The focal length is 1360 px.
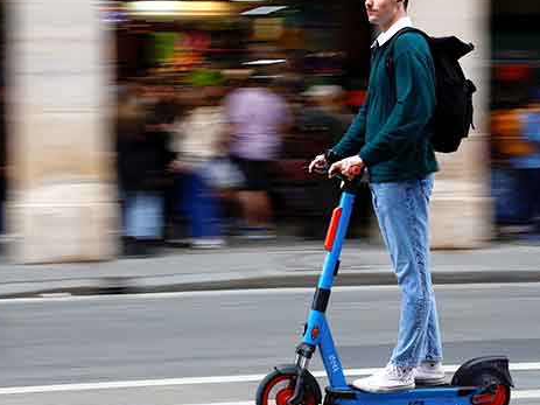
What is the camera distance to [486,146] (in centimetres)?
1247

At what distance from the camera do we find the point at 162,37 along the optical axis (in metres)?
14.2

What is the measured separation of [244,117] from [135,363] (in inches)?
232

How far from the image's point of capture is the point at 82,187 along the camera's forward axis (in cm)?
1164

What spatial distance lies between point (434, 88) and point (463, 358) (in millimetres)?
2387

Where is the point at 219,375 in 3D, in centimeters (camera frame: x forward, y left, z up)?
(700, 26, -89)

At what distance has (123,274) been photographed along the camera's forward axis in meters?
10.9

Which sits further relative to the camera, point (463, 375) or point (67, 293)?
point (67, 293)

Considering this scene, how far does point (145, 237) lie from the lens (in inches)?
475

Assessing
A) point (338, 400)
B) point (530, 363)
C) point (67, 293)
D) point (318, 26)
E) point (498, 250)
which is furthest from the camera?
point (318, 26)

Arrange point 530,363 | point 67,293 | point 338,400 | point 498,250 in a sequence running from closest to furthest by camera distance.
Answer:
point 338,400, point 530,363, point 67,293, point 498,250

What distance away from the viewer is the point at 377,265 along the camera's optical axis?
36.3ft

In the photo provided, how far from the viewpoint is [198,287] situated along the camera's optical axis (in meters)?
10.4

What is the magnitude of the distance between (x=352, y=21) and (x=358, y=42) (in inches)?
9.5

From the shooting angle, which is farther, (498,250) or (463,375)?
(498,250)

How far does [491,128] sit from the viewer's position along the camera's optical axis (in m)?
13.3

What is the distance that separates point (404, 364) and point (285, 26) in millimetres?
9310

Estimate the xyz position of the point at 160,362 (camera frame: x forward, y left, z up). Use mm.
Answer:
(7407, 597, -869)

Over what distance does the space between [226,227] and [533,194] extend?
294 cm

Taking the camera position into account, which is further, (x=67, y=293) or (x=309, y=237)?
(x=309, y=237)

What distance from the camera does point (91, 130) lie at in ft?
38.3

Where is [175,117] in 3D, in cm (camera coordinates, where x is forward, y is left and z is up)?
(1285, 89, 80)

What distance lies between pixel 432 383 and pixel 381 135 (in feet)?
3.58
